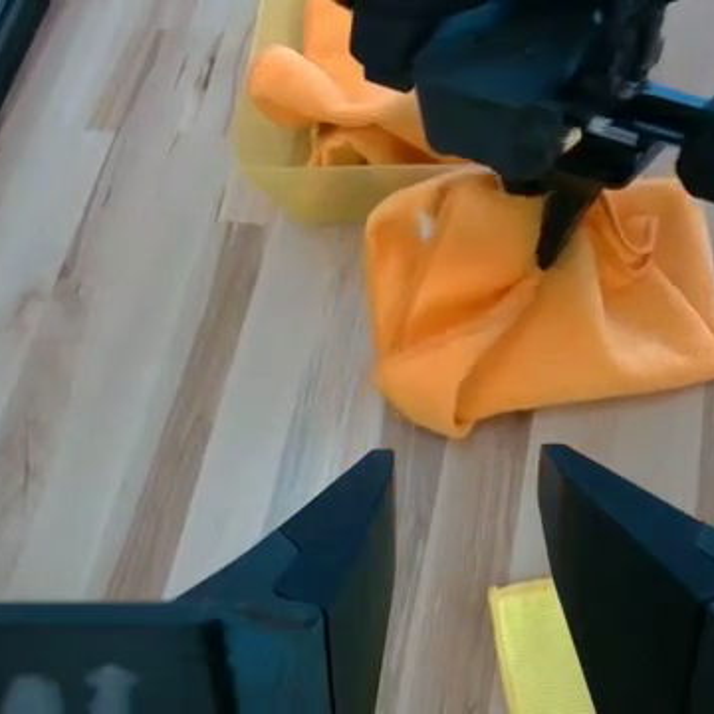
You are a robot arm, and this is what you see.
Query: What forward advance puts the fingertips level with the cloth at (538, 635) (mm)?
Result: 146 mm
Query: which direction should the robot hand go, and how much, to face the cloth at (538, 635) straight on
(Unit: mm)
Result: 53 mm right / 171 mm down
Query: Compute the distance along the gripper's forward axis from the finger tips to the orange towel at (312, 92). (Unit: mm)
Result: 272 mm
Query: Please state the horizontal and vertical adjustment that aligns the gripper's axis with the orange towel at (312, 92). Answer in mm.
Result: 60 mm left / 75 mm up
